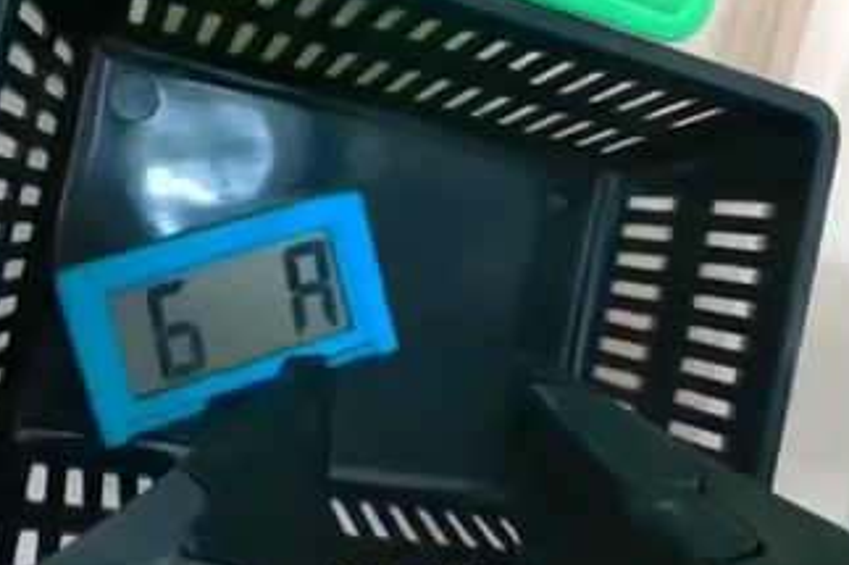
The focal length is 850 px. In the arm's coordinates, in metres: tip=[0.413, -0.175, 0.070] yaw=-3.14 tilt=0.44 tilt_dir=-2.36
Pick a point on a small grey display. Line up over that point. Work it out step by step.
Small grey display: at (227, 316)
Where the gripper would land: (290, 319)
Gap right in the image ≈ -0.013 m
Gap up in the image ≈ 0.001 m
Image right, in the arm's axes = (cos(yaw), sin(yaw)) = (cos(-3.14), sin(-3.14)) = (-1.000, -0.002)
Image up, in the arm's axes = (-sin(yaw), cos(yaw)) = (0.002, -1.000)
Move = gap right × image right + gap up × image up = -0.013 × (-1.000, -0.002) + 0.001 × (0.002, -1.000) = (0.013, -0.001) m
Goal = tip + move = (0.413, -0.175) + (0.013, -0.001) = (0.426, -0.176) m
Distance to move = √(0.013² + (-0.001)²) = 0.013 m
Lined up to begin with (within 0.02 m)? 0.013 < 0.02, so yes
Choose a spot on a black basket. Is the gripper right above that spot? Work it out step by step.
Black basket: at (668, 285)
Where the gripper would land: (290, 319)
Gap right in the image ≈ 0.084 m
Gap up in the image ≈ 0.006 m
Image right, in the arm's axes = (cos(yaw), sin(yaw)) = (cos(-3.14), sin(-3.14)) = (-1.000, -0.002)
Image up, in the arm's axes = (-sin(yaw), cos(yaw)) = (0.002, -1.000)
Move = gap right × image right + gap up × image up = 0.084 × (-1.000, -0.002) + 0.006 × (0.002, -1.000) = (-0.084, -0.006) m
Goal = tip + move = (0.413, -0.175) + (-0.084, -0.006) = (0.329, -0.181) m
Distance to move = √((-0.084)² + (-0.006)²) = 0.084 m
Lined up (within 0.02 m)? 0.084 ≥ 0.02, so no
